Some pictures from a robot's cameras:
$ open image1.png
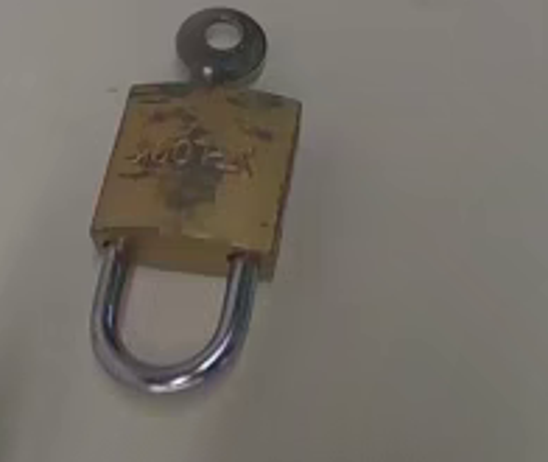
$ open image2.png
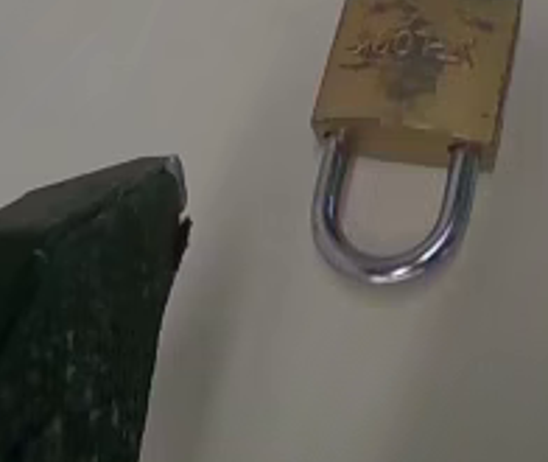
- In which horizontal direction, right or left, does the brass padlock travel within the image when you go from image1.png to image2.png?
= right
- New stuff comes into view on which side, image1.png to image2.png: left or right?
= left
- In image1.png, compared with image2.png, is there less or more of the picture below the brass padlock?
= less
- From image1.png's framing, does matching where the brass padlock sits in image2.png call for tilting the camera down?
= yes
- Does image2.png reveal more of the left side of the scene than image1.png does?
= yes
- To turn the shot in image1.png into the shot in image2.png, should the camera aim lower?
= yes
